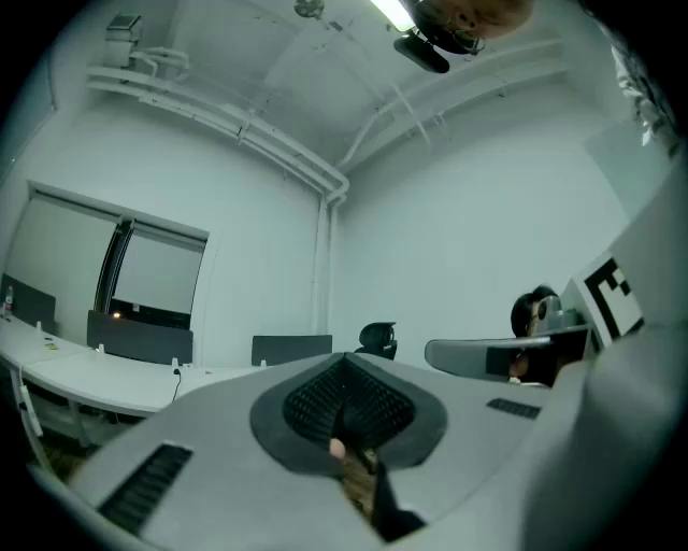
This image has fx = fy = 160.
From the viewpoint of this photo, the point at (x=262, y=166) is 1.56 meters away.
For the point at (x=411, y=314) versus the point at (x=406, y=161), closer to the camera is the point at (x=411, y=314).
The depth of the point at (x=202, y=203) is 1.07 meters.
Between the point at (x=262, y=307) and the point at (x=368, y=301), the lens is nearest to the point at (x=262, y=307).
The point at (x=421, y=302) appears at a camera distance of 1.33 meters.
